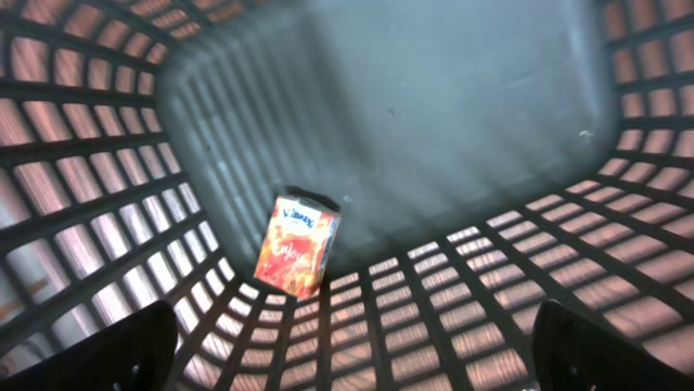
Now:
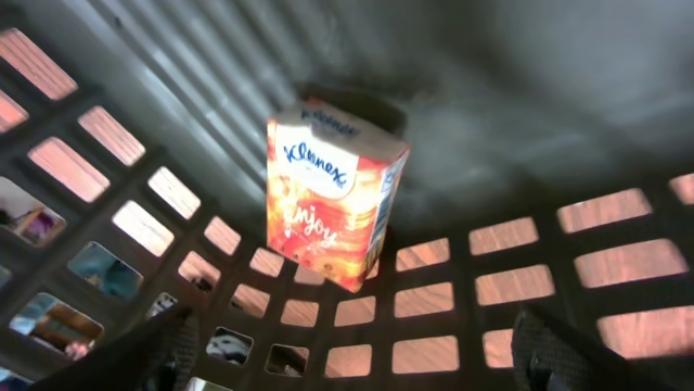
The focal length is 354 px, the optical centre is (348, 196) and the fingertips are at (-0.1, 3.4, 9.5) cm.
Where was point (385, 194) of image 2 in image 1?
[330, 234]
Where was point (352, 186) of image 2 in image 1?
[316, 227]
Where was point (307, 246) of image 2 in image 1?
[283, 268]
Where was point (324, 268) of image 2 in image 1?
[290, 285]
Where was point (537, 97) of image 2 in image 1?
[394, 203]
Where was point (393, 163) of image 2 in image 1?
[336, 217]
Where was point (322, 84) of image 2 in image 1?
[302, 187]
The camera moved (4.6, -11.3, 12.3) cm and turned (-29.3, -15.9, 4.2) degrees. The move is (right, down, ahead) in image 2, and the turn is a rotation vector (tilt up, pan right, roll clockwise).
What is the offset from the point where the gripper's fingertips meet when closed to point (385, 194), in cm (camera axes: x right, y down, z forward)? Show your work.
Match in image 1: (330, 234)
Lens distortion: small
With the camera's turn undone = (330, 234) rotated by (29.3, 15.9, -4.2) degrees = (430, 39)
Disparity in y = 39 - 194 = -155 px
Pixels from centre = 39 - 196 = -157 px
Depth = (focal length * move down - pixels from centre * move ahead) / disparity = (354 * (-11.3) - (-157) * 12.3) / (-155) = (-4000.2 - (-1931.1)) / (-155) = -2069.1 / (-155) = 13.3 cm
Right of the camera = (x - centre x) * depth / focal length = (385 - 348) * 13.3 / 354 = 1.4 cm
Down from the camera = (y - centre y) * depth / focal length = (194 - 196) * 13.3 / 354 = -0.1 cm
Offset = (right, down, depth) - fingertips = (1.4, -0.1, 13.3) - (-0.1, 3.4, 9.5) = (1.5, -3.5, 3.8) cm
Would the fingertips close on that exact spot? no
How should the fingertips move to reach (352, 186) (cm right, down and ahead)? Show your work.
Match in image 1: (316, 227)
Lens distortion: small
With the camera's turn undone = (316, 227) rotated by (29.3, 15.9, -4.2) degrees = (414, 33)
Disparity in y = 33 - 186 = -153 px
Pixels from centre = 33 - 196 = -163 px
Depth = (focal length * move down - pixels from centre * move ahead) / disparity = (354 * (-11.3) - (-163) * 12.3) / (-153) = (-4000.2 - (-2004.9)) / (-153) = -1995.3 / (-153) = 13.0 cm
Right of the camera = (x - centre x) * depth / focal length = (352 - 348) * 13.0 / 354 = 0.1 cm
Down from the camera = (y - centre y) * depth / focal length = (186 - 196) * 13.0 / 354 = -0.4 cm
Offset = (right, down, depth) - fingertips = (0.1, -0.4, 13.0) - (-0.1, 3.4, 9.5) = (0.2, -3.8, 3.5) cm
Would the fingertips close on that exact spot? no
